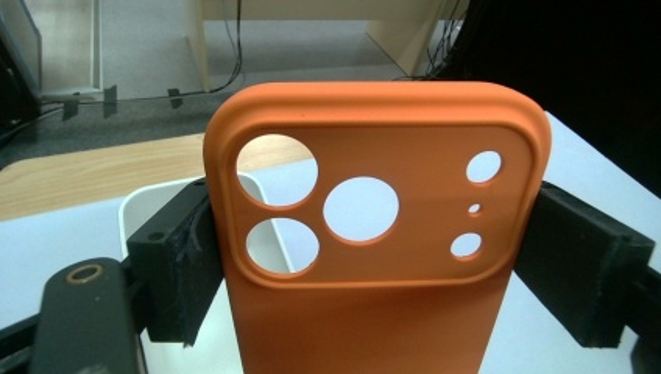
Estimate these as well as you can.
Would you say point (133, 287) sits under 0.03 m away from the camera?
No.

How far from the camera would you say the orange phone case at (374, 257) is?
0.086 m.

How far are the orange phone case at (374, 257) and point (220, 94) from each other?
1.654 m.

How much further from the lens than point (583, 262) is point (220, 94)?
1.514 m.

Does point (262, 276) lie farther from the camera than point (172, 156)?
No.

